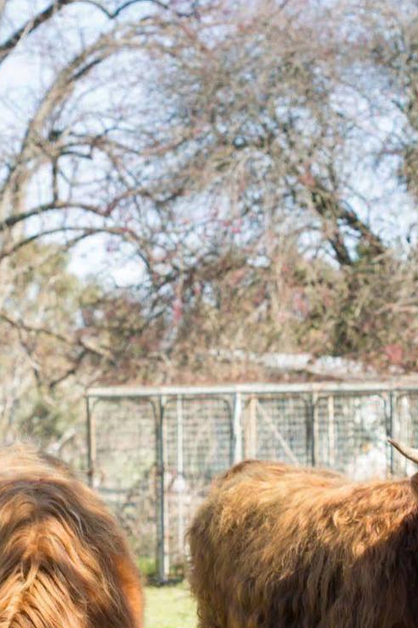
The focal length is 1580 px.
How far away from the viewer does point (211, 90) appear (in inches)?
956

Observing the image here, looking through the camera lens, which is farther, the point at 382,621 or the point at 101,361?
the point at 101,361

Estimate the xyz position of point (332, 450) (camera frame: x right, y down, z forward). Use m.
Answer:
(1.55, 1.72, 19.93)

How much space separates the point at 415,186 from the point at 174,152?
12.1ft

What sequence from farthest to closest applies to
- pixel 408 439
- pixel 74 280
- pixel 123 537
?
1. pixel 74 280
2. pixel 408 439
3. pixel 123 537

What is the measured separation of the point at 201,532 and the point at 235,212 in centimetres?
1520

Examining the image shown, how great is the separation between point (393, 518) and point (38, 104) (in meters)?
16.4

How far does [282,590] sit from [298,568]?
0.49 ft

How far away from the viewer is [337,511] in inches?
306

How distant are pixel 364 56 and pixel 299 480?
17.0m

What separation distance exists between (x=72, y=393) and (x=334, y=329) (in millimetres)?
8170

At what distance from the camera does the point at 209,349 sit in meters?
23.7

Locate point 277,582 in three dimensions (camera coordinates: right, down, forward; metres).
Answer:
(0.33, 1.32, 7.76)

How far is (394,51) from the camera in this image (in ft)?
81.8

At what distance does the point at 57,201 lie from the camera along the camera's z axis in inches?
885

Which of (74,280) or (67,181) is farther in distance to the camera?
(74,280)

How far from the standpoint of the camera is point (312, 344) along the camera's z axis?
2388 centimetres

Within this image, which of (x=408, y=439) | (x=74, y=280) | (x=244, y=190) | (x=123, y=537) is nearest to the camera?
(x=123, y=537)

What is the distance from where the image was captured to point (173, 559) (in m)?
20.6

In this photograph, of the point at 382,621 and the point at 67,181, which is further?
the point at 67,181

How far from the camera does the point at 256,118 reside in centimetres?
2414

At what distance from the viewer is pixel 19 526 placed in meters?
6.24

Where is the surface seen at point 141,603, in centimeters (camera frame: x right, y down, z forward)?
(-28, 122, 668)
